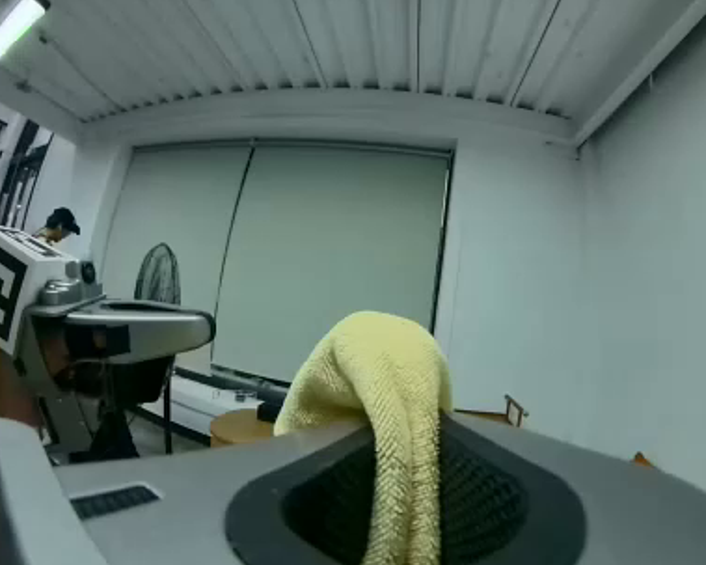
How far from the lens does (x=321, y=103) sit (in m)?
2.084

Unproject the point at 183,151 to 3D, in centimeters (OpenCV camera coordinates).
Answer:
(-180.2, -130.0, 267.2)

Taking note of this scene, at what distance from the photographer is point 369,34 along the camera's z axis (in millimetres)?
1477

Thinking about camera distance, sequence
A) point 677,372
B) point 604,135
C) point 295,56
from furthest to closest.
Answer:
point 295,56, point 604,135, point 677,372

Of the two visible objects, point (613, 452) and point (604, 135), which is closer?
point (613, 452)

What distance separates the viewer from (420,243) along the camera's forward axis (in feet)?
6.696

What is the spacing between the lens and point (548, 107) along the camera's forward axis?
62.19 inches

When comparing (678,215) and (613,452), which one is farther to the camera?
(613,452)

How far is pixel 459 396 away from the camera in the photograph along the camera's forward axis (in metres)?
1.692

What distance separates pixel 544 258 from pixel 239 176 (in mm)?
2619

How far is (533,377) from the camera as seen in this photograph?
5.173ft

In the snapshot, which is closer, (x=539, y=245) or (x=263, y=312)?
(x=539, y=245)

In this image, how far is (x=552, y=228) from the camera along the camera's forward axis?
5.429 feet

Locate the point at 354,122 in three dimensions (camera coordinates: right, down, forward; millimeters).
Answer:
(-27, -1237, 2025)

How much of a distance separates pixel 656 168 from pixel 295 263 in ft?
8.197

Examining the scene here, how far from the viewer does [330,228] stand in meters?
2.205

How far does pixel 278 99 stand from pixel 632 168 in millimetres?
2711

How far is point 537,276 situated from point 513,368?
2.150 ft

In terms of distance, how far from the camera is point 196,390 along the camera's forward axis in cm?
216.2

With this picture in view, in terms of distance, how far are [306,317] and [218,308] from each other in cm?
79.6

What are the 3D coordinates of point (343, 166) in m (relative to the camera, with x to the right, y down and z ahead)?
(-0.100, -0.947, 2.247)

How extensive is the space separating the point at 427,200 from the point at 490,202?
49.3 centimetres

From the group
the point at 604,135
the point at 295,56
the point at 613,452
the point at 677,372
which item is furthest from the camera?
the point at 295,56
